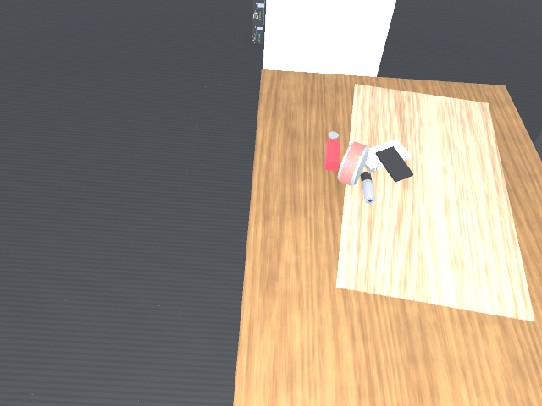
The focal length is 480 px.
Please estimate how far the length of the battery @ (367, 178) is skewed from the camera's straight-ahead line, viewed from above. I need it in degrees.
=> 4 degrees
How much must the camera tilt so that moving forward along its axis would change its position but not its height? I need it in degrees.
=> 49 degrees
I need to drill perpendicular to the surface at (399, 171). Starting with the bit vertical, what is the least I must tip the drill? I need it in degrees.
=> 11 degrees
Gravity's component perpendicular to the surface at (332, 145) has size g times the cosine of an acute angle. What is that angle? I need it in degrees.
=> 0 degrees
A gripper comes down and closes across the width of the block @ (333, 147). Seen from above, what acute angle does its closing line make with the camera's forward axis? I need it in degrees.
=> 83 degrees
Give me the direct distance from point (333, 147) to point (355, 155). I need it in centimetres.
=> 11 centimetres
